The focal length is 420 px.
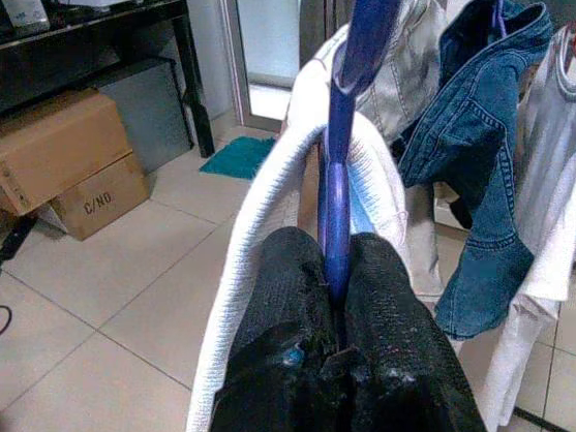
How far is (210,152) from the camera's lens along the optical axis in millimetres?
1644

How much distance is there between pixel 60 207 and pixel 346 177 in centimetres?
143.7

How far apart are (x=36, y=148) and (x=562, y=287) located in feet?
4.355

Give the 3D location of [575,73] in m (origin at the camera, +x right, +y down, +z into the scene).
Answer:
(0.310, -0.153, 0.441)

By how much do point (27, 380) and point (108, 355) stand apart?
0.191 meters

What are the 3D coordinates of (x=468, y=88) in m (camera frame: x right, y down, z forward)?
(0.189, -0.133, 0.430)

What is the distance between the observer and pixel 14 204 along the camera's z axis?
4.054ft

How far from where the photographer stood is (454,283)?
0.474 m

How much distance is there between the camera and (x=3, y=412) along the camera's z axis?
96.1 centimetres

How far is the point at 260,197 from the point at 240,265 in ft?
0.058

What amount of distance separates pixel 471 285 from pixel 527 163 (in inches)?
6.21

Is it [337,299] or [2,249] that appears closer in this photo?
[337,299]

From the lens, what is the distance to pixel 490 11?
1.617 ft

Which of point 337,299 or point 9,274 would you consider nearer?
point 337,299

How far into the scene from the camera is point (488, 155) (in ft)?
1.451

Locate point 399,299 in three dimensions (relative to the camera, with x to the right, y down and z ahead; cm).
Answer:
(1.9, 1.4, 6.9)

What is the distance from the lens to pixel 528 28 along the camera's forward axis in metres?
0.404

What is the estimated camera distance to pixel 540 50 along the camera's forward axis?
42.0 cm

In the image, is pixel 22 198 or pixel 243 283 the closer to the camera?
pixel 243 283

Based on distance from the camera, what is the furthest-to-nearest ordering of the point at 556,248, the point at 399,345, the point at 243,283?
the point at 556,248
the point at 243,283
the point at 399,345

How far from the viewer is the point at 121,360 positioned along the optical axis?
1.032 m

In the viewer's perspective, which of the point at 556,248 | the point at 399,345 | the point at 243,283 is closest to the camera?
the point at 399,345

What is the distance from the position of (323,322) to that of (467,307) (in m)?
0.455
